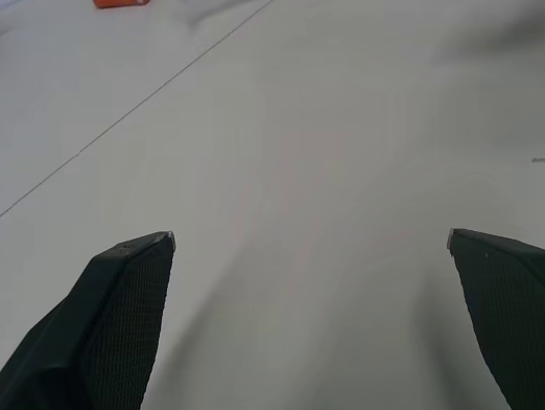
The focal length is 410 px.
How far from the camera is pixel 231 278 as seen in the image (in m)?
0.150

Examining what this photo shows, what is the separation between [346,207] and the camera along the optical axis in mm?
163

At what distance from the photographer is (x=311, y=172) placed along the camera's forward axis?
18.2 centimetres

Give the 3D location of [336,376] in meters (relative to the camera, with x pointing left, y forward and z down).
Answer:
(-0.018, 0.117, 0.049)

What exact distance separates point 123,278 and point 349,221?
102 mm

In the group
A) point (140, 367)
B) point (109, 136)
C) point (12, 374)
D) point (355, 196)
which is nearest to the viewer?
point (12, 374)

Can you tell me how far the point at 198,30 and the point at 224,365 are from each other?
10.75 inches

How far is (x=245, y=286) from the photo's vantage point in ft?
0.481

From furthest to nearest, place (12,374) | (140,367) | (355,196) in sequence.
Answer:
(355,196) → (140,367) → (12,374)

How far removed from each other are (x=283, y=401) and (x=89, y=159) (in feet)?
0.564

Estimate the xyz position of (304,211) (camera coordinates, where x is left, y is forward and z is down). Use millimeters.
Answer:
(-13, 166, 3)

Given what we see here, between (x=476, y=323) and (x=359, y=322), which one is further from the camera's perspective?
(x=359, y=322)

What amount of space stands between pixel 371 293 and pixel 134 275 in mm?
81

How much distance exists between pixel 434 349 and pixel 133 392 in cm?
8.1

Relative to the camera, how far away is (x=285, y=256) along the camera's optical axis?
0.152 metres

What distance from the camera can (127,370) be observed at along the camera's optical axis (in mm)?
73

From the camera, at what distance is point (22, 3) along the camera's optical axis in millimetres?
512

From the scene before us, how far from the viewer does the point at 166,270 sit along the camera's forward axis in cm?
10.3

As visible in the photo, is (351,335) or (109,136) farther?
(109,136)

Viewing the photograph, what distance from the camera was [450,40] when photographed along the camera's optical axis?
0.236 meters

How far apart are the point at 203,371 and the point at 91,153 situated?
154mm

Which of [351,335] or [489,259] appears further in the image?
[351,335]

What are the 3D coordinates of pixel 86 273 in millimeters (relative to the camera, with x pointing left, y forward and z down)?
(33, 74, 12)
